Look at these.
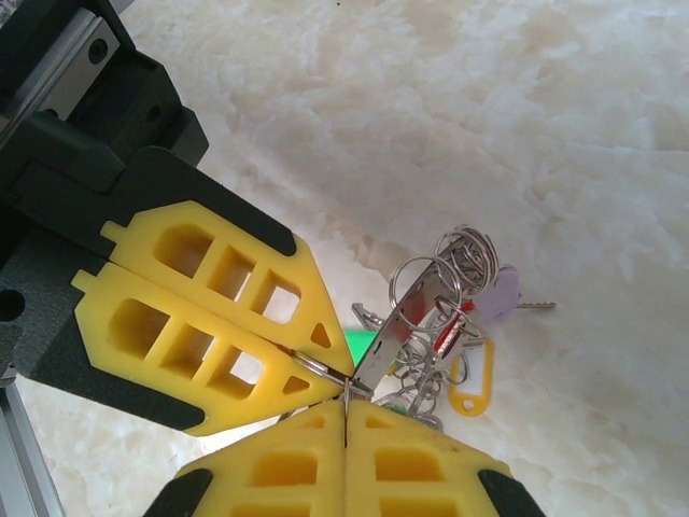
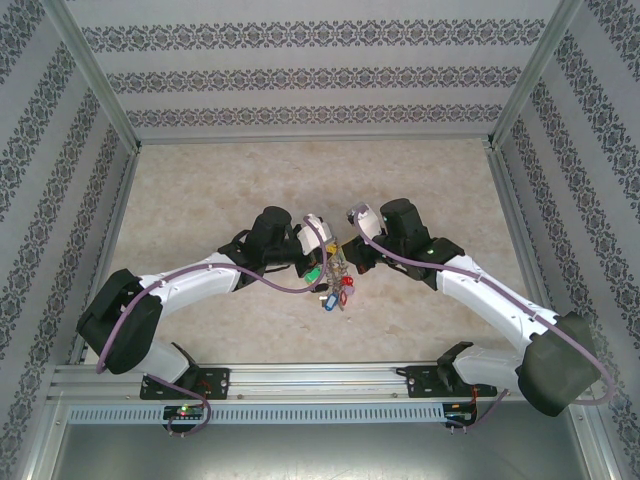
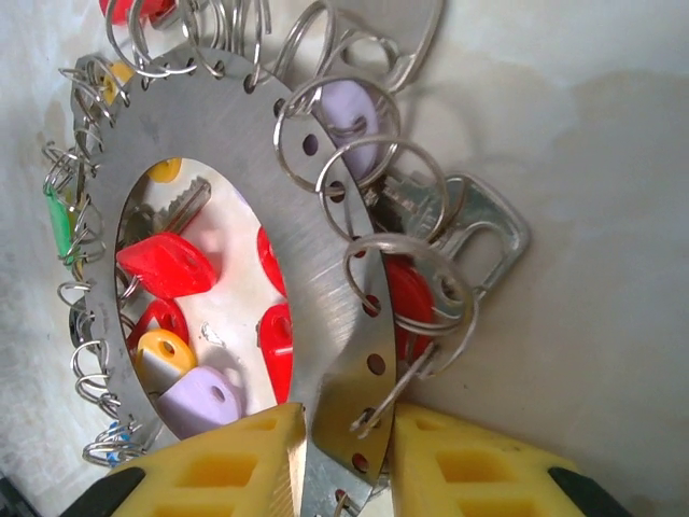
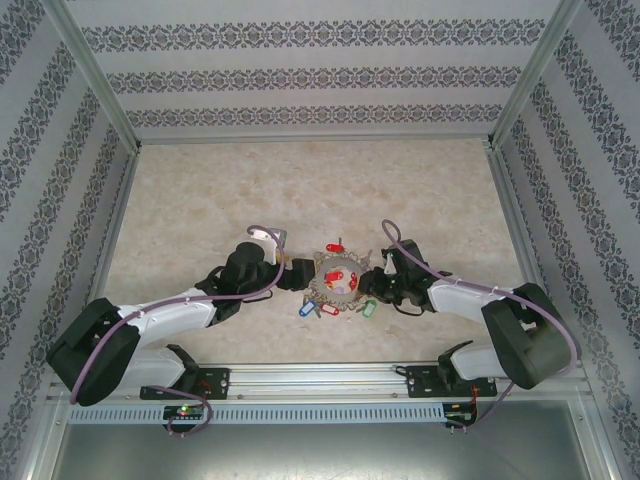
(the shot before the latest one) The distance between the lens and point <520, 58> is 2.5in.
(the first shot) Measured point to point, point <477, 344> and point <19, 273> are 8.7in apart.
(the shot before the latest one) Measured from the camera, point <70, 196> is 6.5in away.
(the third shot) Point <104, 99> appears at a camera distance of 5.3in.
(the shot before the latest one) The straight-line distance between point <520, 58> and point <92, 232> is 5.8in.
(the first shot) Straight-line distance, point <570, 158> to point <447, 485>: 10.7in.
